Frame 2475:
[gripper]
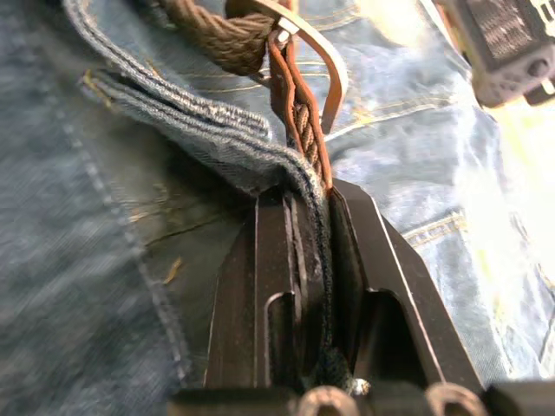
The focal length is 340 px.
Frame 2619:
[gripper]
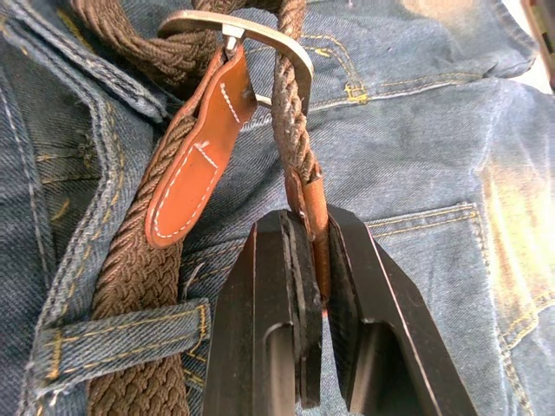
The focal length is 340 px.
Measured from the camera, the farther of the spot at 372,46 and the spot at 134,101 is the spot at 372,46.
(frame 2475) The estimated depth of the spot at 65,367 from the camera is seven centimetres.
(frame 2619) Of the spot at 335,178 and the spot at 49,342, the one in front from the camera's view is the spot at 49,342.
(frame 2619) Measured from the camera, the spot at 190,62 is ten centimetres away.
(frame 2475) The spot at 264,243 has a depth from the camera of seven centimetres.
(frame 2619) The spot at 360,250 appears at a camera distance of seven centimetres.
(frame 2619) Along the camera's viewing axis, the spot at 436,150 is twenty-two centimetres out.
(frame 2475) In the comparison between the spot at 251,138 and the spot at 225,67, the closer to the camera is the spot at 251,138.
